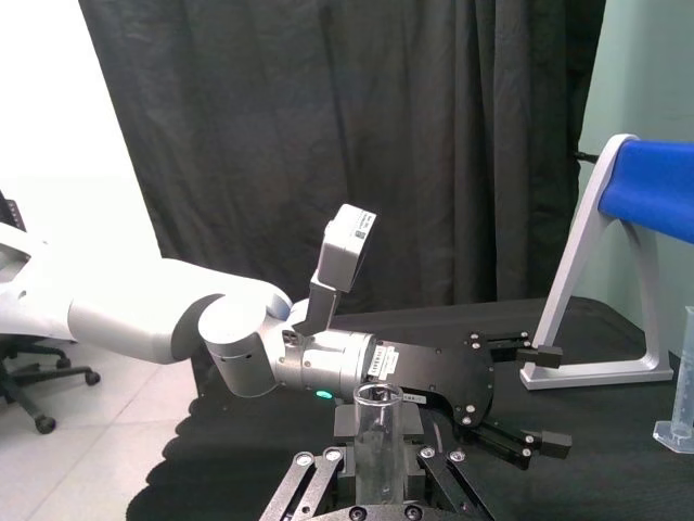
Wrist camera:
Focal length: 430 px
The Euclidean distance from the surface at (100, 449) to the surface at (180, 71) measures 135 cm.
Comparing the surface at (639, 22) with the surface at (180, 71), the object at greater depth is the surface at (180, 71).
The z-distance from the camera to the surface at (393, 194) is 117 cm.
